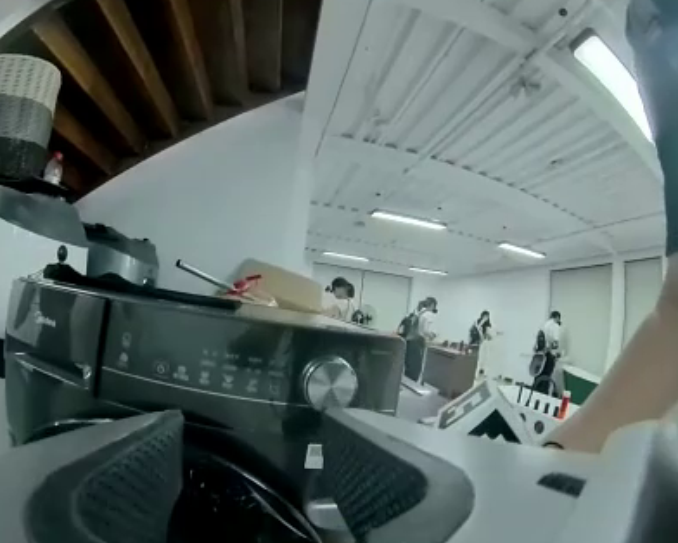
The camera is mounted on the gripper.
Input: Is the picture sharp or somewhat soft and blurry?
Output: Somewhat soft and blurry
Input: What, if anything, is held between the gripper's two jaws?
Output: Nothing
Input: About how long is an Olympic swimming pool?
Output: An Olympic swimming pool is 50 metres long.
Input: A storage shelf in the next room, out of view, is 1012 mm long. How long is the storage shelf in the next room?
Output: 1012 mm
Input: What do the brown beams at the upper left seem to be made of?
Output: They seem to be made of wood.
Input: Say the depth of the spot at (390, 225). Answer in feet.
Output: 16.7
Input: Now find how far the control knob at (329, 383) is from the spot at (450, 287). Answer in feet.
Output: 24.5
